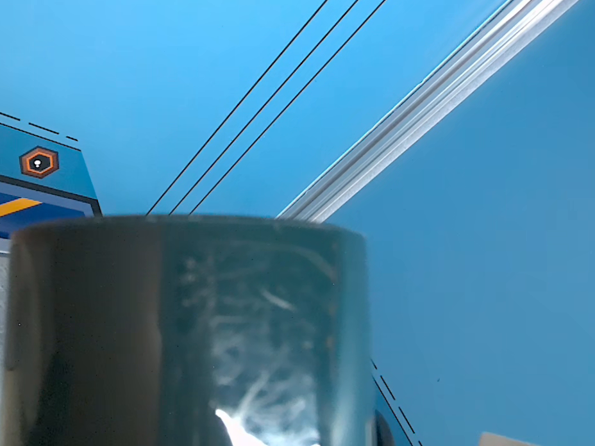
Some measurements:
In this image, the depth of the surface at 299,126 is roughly 25.0 in.
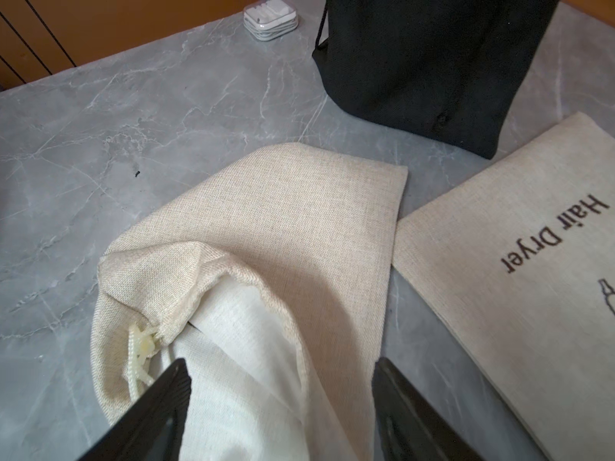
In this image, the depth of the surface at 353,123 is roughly 10.1 in.
